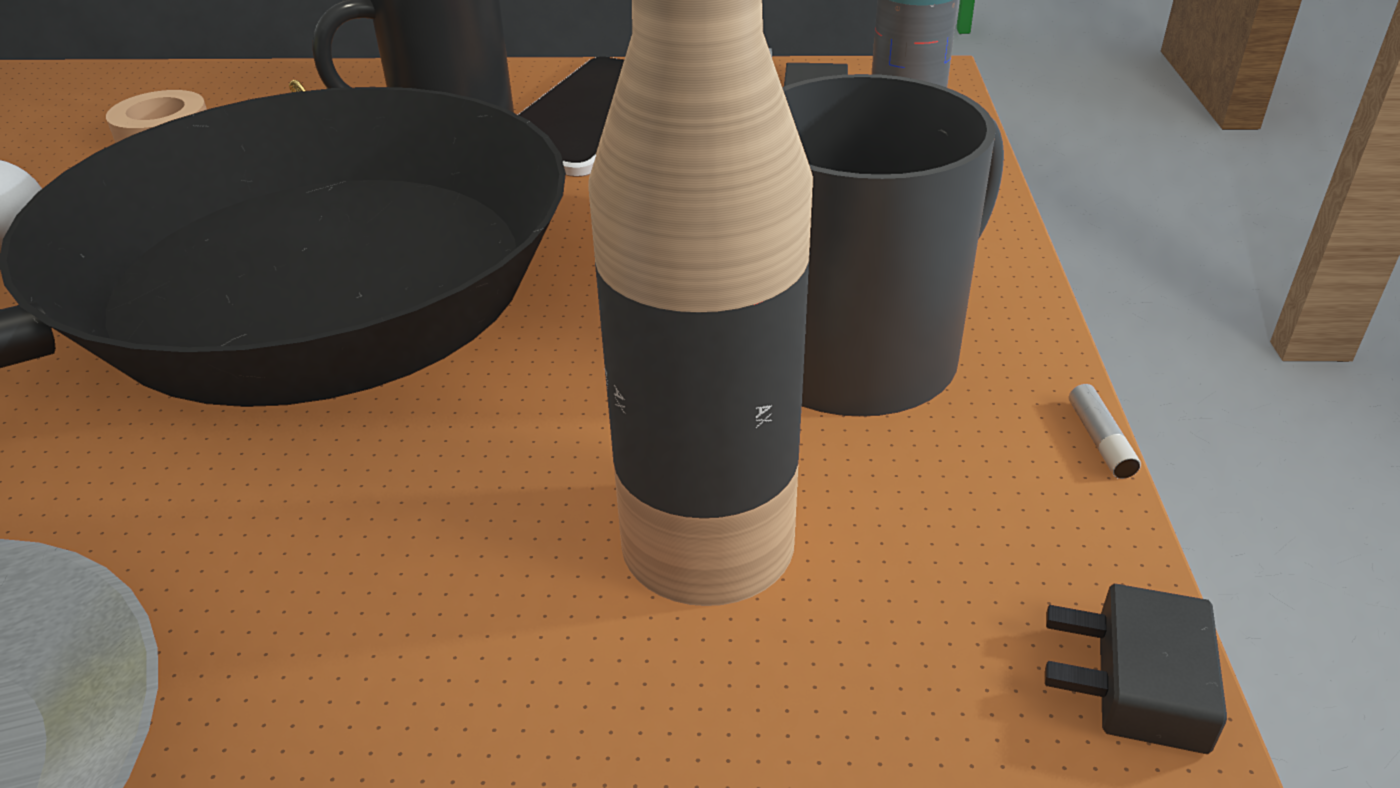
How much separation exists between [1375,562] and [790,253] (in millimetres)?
1371

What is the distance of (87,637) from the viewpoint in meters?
0.329

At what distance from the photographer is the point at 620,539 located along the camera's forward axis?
37.8 cm

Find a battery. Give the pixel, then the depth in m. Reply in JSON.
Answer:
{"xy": [1104, 432], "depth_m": 0.403}

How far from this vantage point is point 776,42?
93.1 cm

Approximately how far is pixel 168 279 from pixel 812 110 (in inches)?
12.17

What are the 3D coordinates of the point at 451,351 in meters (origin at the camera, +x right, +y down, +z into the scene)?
(-0.106, -0.018, 0.463)

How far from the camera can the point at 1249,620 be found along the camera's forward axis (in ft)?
4.226

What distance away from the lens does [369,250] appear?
52.7cm

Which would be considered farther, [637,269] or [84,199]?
[84,199]

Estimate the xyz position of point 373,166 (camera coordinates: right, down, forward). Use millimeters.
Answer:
(-175, -122, 584)

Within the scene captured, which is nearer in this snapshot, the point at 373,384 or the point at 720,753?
the point at 720,753

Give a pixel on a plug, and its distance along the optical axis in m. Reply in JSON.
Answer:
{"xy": [1149, 667], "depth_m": 0.309}

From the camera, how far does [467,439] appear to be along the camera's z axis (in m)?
0.421

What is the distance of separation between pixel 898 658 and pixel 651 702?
0.077m

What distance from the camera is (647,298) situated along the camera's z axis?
28.4cm

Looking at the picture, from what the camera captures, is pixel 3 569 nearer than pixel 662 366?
No

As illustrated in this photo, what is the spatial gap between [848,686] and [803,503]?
0.260 feet

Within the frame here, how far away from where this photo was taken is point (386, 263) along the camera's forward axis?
51.7 centimetres
